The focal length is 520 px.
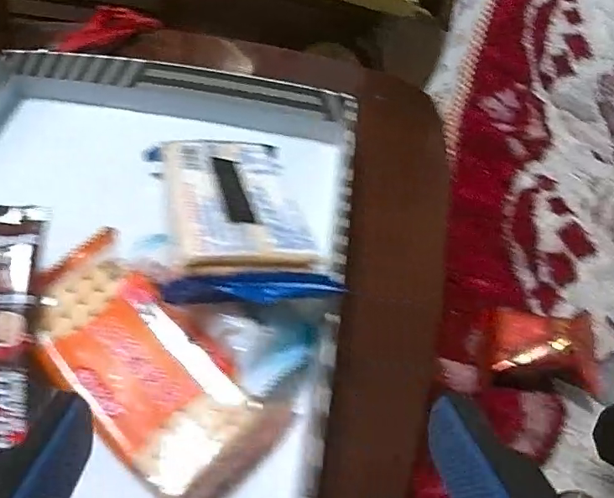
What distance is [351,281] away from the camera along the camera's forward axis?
257 millimetres

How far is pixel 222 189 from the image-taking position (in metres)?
0.22

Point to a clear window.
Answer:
[148,361]

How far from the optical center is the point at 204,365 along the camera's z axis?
0.19m

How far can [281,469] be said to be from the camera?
193 millimetres

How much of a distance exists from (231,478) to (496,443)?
0.405ft

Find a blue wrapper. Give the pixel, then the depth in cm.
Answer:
(258, 287), 19.3 cm

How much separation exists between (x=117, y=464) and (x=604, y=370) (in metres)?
0.27

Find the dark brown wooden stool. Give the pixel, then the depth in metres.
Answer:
(382, 271), 0.266 metres

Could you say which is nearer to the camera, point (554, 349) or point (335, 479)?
point (335, 479)

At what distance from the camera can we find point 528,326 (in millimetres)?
247

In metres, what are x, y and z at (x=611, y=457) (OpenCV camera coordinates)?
(0.087, 0.057, 0.118)

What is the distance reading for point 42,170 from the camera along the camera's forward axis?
26.5cm

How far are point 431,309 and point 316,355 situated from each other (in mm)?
84

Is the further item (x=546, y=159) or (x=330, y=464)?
(x=546, y=159)

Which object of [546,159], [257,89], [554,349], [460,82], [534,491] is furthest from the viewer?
[460,82]

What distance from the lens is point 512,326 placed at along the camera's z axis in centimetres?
25.1

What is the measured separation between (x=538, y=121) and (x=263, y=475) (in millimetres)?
388

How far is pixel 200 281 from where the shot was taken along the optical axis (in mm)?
186

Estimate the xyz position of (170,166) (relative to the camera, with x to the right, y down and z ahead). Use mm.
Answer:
(-64, -39, 234)
